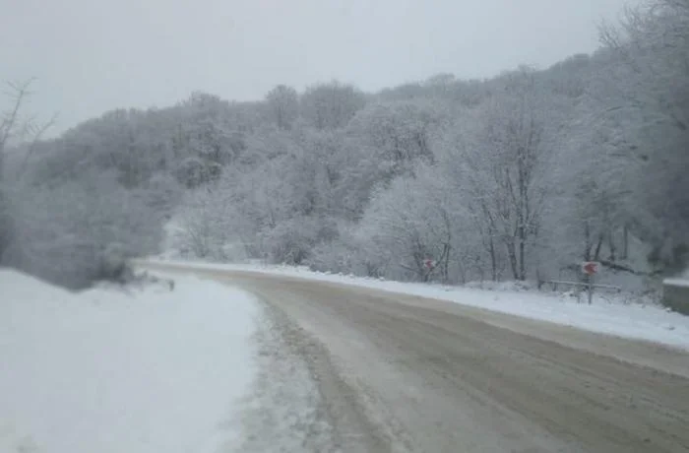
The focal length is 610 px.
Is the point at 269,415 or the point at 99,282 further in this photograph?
the point at 99,282

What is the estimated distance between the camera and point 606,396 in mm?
6922

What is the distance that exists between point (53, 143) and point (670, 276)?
22.0 metres

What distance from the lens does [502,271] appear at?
29297 mm

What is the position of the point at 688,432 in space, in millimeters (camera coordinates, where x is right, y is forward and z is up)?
(3172, 5664, -1901)

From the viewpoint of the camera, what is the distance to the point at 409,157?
52.4 meters

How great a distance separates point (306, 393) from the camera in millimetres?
7414

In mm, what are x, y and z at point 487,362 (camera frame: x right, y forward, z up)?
(2069, 8875, -1969)

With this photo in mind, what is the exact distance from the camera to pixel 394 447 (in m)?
5.40

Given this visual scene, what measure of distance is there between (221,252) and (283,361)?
106 ft

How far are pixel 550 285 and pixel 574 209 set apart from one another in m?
4.84

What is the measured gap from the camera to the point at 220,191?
33438 millimetres

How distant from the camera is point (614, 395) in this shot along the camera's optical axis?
6973mm

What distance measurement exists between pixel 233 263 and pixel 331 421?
125 feet

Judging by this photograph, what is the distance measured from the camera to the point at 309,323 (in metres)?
13.7

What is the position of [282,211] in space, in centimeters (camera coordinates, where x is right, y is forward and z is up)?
(-514, 5128, 127)

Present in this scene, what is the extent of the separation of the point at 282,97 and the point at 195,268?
63.5 meters

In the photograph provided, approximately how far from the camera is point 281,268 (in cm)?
4075

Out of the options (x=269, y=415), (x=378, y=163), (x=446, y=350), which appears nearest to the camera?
(x=269, y=415)

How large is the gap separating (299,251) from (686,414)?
4252cm

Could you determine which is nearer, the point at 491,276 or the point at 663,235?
the point at 663,235

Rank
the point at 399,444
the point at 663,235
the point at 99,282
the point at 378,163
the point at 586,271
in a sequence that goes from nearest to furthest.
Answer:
the point at 399,444
the point at 99,282
the point at 586,271
the point at 663,235
the point at 378,163

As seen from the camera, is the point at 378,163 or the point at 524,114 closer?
the point at 524,114
